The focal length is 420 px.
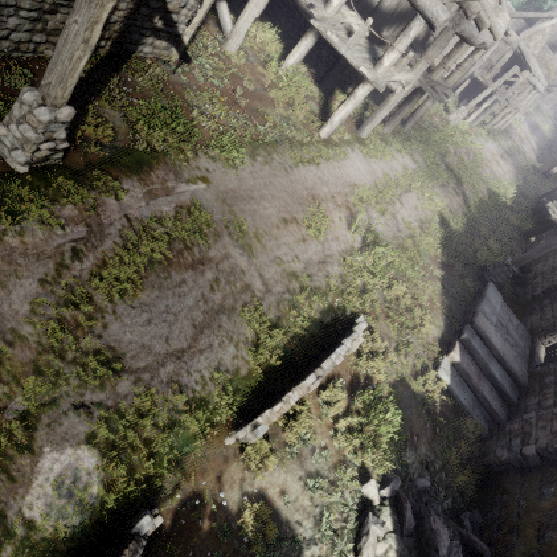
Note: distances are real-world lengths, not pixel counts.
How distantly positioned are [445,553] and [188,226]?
24.1 feet

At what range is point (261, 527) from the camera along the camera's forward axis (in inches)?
266

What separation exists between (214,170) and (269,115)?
3.65m

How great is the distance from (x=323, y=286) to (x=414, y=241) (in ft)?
16.9

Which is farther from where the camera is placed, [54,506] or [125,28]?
[125,28]

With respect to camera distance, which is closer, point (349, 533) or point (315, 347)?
point (349, 533)

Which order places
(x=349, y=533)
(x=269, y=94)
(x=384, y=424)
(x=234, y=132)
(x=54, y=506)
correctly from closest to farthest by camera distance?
(x=54, y=506) < (x=349, y=533) < (x=384, y=424) < (x=234, y=132) < (x=269, y=94)

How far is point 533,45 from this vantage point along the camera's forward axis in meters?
30.6

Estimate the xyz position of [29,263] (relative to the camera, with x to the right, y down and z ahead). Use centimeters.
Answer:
(-347, -25, 631)

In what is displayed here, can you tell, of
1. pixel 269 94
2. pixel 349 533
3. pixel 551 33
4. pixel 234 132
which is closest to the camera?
pixel 349 533

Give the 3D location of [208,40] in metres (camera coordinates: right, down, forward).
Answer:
(-1.99, -6.87, 11.72)

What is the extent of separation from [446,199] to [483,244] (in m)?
2.55

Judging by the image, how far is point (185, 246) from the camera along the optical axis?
7.92 meters

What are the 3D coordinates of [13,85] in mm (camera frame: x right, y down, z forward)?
(-4644, -3451, 7597)

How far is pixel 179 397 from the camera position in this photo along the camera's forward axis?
6.63m

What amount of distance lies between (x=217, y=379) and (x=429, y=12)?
10.6 metres

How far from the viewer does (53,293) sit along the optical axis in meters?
6.34

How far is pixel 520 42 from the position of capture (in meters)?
27.3

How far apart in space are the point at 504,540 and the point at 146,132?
10517 mm

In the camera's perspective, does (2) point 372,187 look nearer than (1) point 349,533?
No

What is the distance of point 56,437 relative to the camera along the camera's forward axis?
222 inches

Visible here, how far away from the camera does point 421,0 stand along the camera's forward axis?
10.4m

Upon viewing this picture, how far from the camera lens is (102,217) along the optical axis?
23.6 feet
